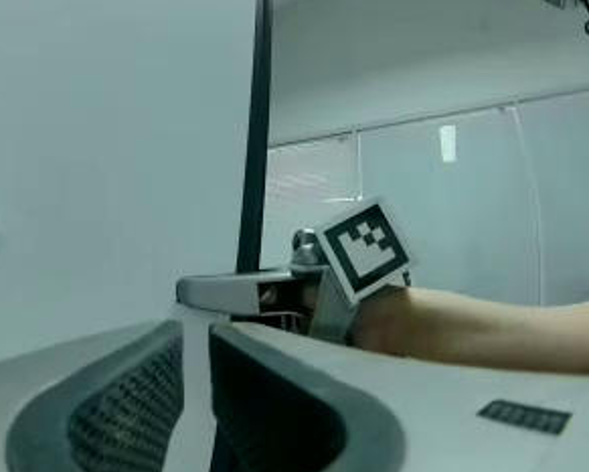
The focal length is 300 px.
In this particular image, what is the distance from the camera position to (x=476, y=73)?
1.911 meters

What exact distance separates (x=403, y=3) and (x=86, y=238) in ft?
9.341

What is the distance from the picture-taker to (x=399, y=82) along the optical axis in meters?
2.146

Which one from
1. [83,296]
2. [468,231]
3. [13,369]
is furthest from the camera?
[468,231]

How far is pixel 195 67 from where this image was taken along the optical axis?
290mm

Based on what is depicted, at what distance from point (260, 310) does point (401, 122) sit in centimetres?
222.4

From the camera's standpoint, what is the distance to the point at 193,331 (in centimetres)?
25.8

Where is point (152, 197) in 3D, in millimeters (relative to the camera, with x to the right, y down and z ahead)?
(-133, -34, 267)

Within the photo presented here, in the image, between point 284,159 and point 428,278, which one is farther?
point 284,159

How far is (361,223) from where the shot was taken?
0.830ft

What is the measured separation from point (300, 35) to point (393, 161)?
149.1cm

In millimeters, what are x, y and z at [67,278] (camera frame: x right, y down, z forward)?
(-211, 51, 243)

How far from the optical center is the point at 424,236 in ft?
6.706

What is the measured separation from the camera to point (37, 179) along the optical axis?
0.797 ft

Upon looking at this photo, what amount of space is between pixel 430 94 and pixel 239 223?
7.453ft

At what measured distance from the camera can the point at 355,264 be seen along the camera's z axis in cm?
24.8

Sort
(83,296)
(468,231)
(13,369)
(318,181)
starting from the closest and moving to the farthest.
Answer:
1. (13,369)
2. (83,296)
3. (468,231)
4. (318,181)

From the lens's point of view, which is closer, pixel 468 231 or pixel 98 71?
pixel 98 71

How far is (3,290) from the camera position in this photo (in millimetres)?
225

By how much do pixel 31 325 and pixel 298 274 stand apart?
26.0cm

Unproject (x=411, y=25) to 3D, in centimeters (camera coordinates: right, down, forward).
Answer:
(101.6, -155.9, 207.6)

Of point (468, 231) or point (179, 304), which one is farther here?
point (468, 231)

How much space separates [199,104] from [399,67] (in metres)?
2.354
